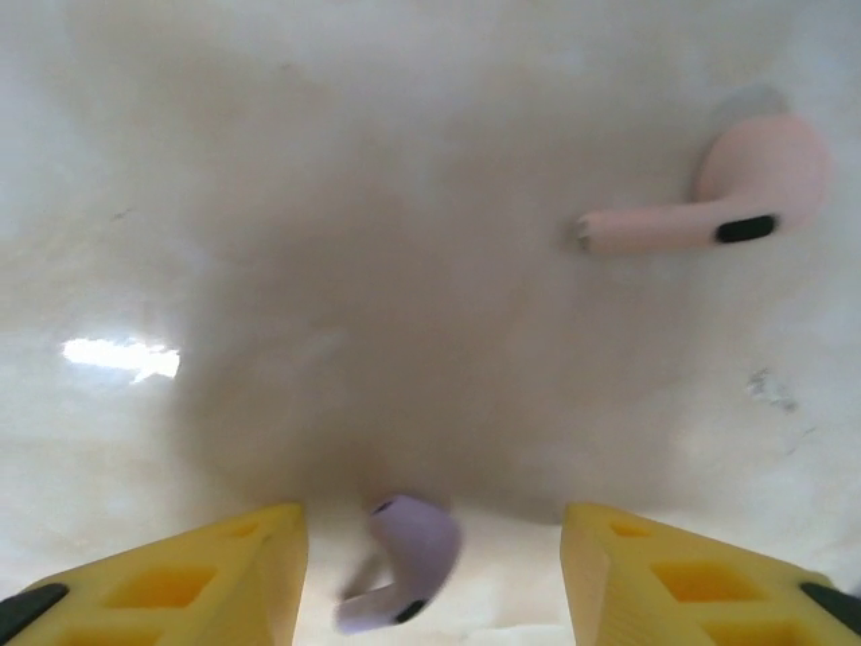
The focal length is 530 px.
Assuming the purple earbud at (410,545) stays put, should the pink earbud at (754,182) be carried down or up in the picture to reach it?

down

hey, is the pink earbud at (754,182) to the right of the gripper right now? True or false?

true

Going by the photo, to move the purple earbud at (410,545) to where the pink earbud at (754,182) is, would you go right or left?

right

